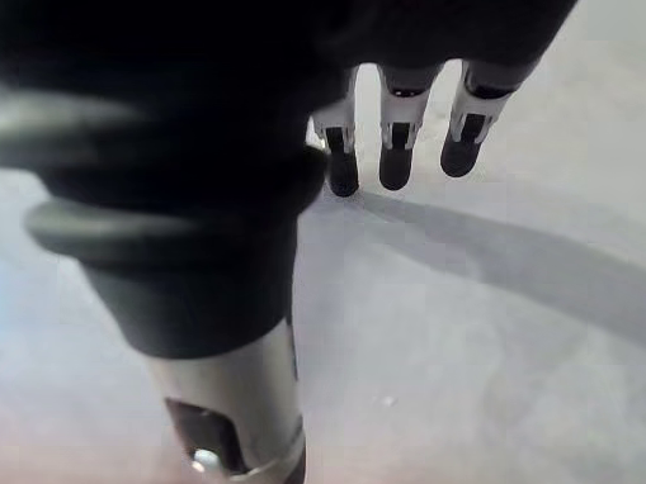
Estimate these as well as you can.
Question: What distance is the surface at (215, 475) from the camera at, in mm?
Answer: 87 mm

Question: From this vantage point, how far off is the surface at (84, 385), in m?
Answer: 0.188 m

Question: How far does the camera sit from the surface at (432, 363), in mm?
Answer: 204 mm

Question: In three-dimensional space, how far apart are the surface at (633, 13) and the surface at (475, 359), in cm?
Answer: 22.0 cm

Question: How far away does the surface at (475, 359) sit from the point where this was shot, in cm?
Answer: 20.7 cm

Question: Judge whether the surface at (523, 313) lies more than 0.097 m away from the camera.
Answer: yep

